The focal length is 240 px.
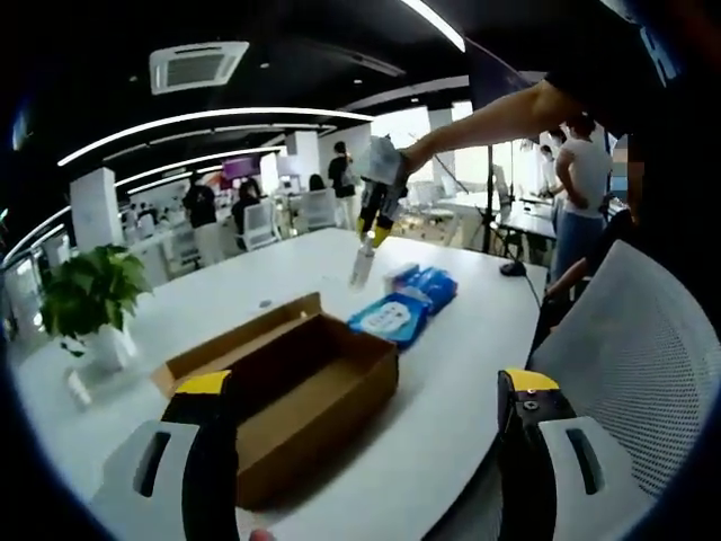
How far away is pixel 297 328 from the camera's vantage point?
14.01 inches

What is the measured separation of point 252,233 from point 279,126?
4.134 m

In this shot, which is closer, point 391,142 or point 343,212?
point 391,142

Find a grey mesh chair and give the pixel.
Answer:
[631,361]

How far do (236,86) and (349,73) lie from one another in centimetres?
206.0

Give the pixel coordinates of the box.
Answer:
[299,383]

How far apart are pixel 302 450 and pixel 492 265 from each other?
2.496 feet

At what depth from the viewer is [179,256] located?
2.358 m

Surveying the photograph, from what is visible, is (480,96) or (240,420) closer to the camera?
(240,420)

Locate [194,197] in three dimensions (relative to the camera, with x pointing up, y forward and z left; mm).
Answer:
(822, 2136, 2024)

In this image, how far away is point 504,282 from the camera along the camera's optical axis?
0.615 m

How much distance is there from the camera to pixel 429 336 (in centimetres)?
44.4

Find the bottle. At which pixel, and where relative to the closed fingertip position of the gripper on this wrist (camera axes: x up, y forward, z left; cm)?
[362,268], offset (5.0, 33.9, 1.0)

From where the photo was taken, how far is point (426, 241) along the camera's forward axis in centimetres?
361.7

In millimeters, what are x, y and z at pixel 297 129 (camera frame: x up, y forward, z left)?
(3926, 5680, 1987)

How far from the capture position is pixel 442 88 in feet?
11.179

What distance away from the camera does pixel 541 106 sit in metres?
0.226

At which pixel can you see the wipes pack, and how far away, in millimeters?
(391, 319), 459 millimeters

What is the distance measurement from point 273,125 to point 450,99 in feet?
13.769

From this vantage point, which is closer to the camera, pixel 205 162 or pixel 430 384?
pixel 430 384

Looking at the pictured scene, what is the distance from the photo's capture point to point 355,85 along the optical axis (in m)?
3.838
